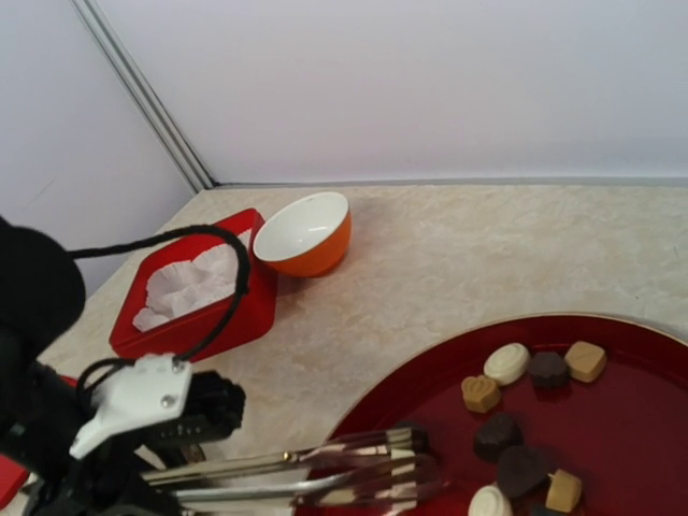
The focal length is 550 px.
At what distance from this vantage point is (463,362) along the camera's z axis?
413 millimetres

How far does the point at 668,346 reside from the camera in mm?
323

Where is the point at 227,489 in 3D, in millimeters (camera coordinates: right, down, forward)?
(-69, 142, 319)

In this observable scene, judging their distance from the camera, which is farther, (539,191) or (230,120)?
(230,120)

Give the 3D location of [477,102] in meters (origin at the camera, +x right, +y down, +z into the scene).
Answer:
(0.152, -0.170, 0.578)

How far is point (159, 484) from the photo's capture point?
33.1 centimetres

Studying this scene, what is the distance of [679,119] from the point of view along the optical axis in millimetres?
451

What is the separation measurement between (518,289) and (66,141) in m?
0.77

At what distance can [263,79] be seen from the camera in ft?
2.47

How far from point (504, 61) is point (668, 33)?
163mm

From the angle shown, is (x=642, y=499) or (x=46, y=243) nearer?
(x=46, y=243)

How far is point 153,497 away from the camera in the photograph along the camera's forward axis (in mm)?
297

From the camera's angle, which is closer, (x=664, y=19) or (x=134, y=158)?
(x=664, y=19)

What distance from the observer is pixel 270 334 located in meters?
0.56

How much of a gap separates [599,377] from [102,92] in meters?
0.89

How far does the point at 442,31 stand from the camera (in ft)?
1.77

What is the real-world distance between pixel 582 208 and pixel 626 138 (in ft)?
0.29
